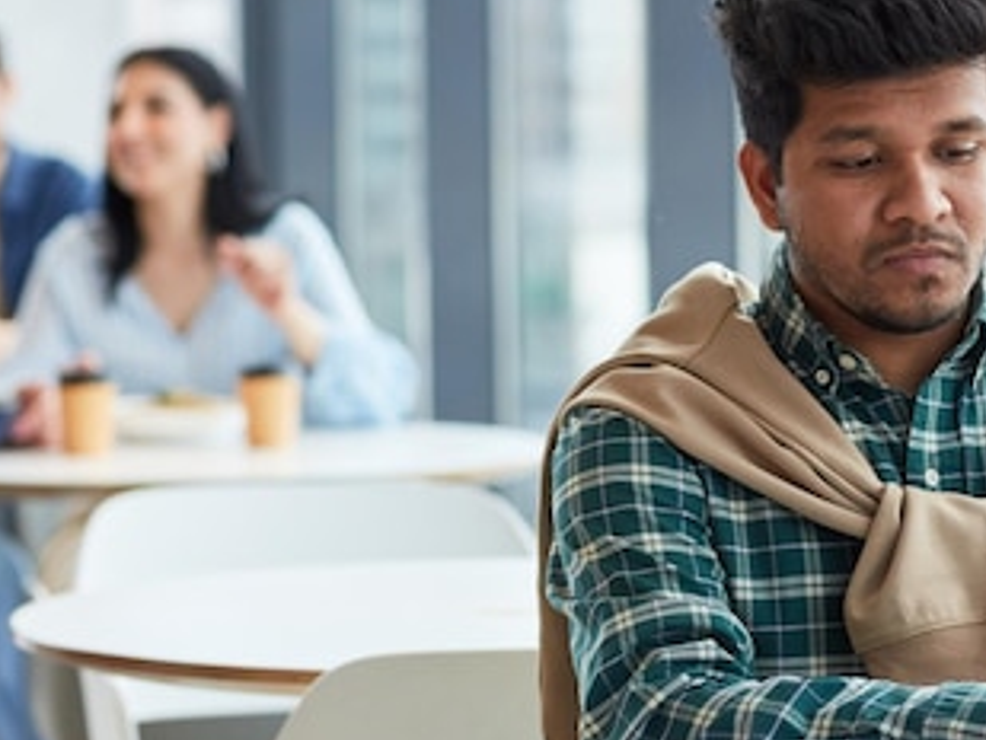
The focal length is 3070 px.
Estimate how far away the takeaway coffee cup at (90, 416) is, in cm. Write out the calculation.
Edge pixels: (86, 367), (86, 456)
Real span ≈ 13.5 cm
Span in the image = 456 − 367 = 89 px
Distance from the camera = focal length × real span ÷ span in the image = 3070 × 13.5 ÷ 89 = 465.7 cm
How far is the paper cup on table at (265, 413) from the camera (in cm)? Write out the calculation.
Edge pixels: (269, 366), (269, 449)
Real span ≈ 12.7 cm
Span in the image = 449 − 366 = 83 px
Distance from the camera = focal length × real span ÷ span in the image = 3070 × 12.7 ÷ 83 = 469.7 cm
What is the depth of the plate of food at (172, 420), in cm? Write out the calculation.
Edge pixels: (115, 416), (244, 421)
Real span ≈ 20.0 cm
Span in the image = √((244 − 115)² + (421 − 416)²) = 129 px
Distance from the camera = focal length × real span ÷ span in the image = 3070 × 20.0 ÷ 129 = 476.0 cm
